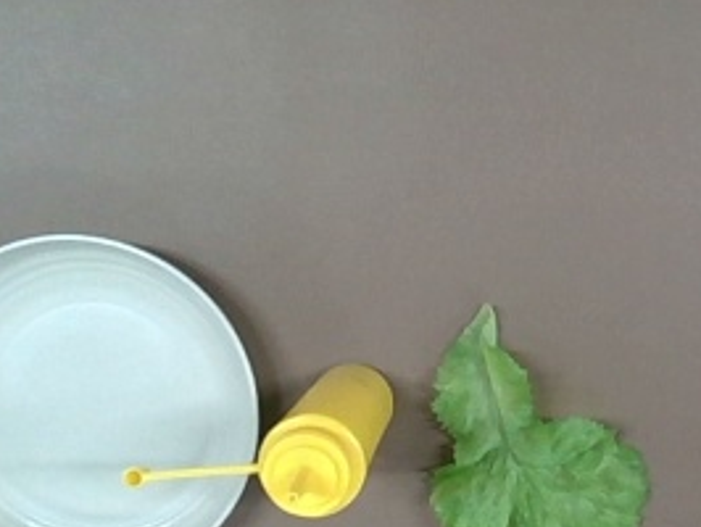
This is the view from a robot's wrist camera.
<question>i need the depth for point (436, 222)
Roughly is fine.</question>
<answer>Roughly 23 inches</answer>
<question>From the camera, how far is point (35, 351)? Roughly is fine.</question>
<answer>Roughly 24 inches</answer>
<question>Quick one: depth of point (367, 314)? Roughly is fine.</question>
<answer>Roughly 23 inches</answer>
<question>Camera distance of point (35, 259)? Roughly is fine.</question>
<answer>Roughly 24 inches</answer>
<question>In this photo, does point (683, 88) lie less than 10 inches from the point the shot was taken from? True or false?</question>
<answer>False</answer>
